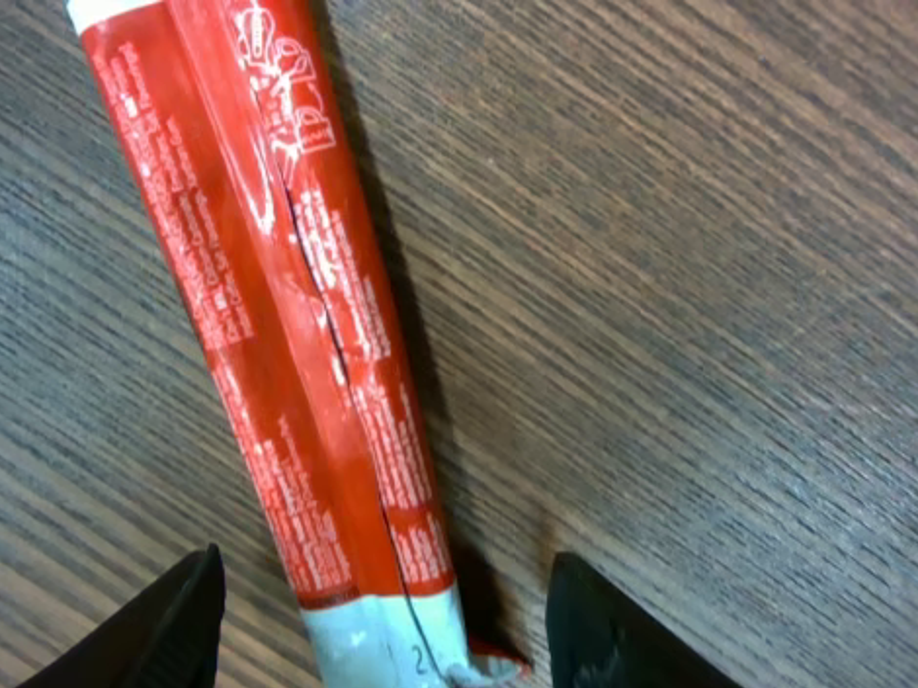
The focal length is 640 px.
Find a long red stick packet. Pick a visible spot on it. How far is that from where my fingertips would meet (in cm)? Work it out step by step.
Where the fingertips would meet: pixel (382, 583), depth: about 9.5 cm
Long red stick packet: pixel (206, 65), depth: about 7.7 cm
Forward = object depth - fingertip depth = 7.7 - 9.5 = -1.8 cm
Right of the fingertips: about -2.2 cm
Down from the fingertips: about -7.0 cm
Straight-line distance = sqrt(forward^2 + right^2 + down^2) = sqrt((-1.8)^2 + (-2.2)^2 + (-7.0)^2) = 7.6 cm
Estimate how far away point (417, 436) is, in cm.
8.7
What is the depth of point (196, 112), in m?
0.079
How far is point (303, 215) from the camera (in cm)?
8.0
